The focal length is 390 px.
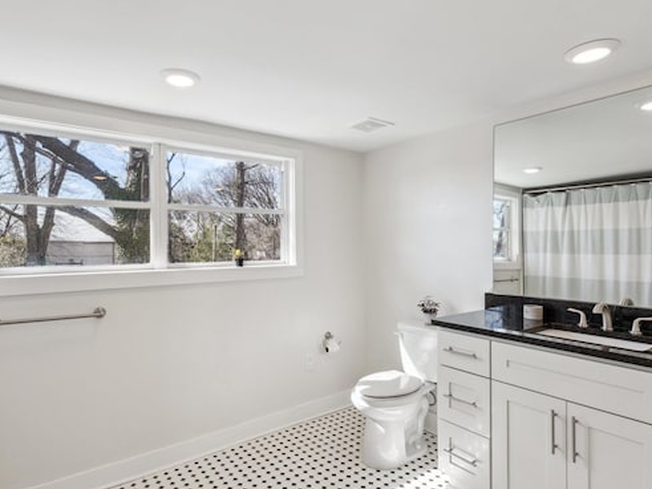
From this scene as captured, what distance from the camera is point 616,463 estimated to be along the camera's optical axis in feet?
4.96

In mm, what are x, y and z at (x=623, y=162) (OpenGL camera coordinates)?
(1488, 408, -2039)

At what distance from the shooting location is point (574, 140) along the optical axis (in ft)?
7.22

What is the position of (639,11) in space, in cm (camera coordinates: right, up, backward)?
(108, 81, -143)

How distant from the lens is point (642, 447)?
145 cm

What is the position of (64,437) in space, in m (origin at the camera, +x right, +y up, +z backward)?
(-1.41, -1.04, -2.02)

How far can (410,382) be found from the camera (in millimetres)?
2405

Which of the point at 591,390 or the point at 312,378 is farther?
the point at 312,378

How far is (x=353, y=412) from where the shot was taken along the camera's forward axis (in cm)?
311

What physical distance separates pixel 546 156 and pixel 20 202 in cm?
293

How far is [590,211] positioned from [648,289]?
46cm

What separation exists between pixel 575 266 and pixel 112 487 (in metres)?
2.84

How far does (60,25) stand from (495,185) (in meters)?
2.34

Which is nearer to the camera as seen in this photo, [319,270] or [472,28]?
[472,28]

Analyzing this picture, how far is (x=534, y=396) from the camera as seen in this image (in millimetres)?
1739

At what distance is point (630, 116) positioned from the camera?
6.52 feet

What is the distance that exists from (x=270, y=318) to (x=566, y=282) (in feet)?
6.14

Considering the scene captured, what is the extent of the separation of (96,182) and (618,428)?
9.13ft

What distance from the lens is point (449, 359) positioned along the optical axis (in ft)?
6.88

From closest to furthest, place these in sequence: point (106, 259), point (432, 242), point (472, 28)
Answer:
point (472, 28), point (106, 259), point (432, 242)

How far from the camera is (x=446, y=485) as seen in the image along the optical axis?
2160mm

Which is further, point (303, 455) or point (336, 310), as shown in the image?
point (336, 310)

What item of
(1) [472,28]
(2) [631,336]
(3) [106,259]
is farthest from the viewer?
(3) [106,259]
